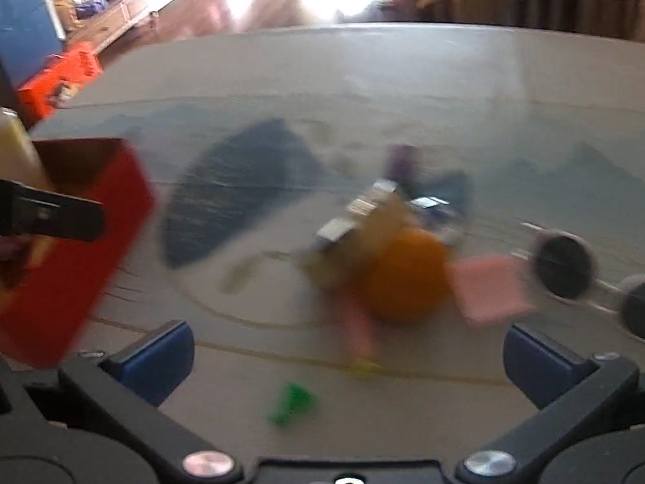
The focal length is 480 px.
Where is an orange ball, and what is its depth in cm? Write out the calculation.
Pixel: (406, 285)
Opposite edges: (372, 318), (442, 244)
Apparent size = √((442 - 372)² + (318 - 244)²) = 102 px
Actual size ≈ 5.6 cm
Depth = focal length · actual size / apparent size = 480 · 5.6 / 102 = 26.4 cm
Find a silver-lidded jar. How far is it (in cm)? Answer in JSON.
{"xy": [362, 226], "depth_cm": 25.2}
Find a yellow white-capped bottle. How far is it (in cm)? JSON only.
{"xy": [11, 155], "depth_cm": 33.2}
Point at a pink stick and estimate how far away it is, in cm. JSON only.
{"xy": [358, 333], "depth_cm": 26.2}
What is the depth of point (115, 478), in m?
0.049
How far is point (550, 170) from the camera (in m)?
0.362
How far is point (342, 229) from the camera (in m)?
0.254
